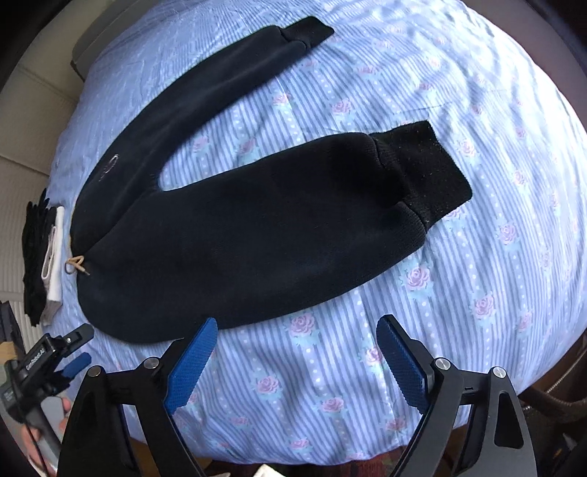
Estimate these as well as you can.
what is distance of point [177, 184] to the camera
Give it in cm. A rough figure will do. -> approx. 22 centimetres
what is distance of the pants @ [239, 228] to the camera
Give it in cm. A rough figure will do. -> approx. 19 centimetres
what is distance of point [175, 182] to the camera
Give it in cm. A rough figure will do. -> approx. 22 centimetres
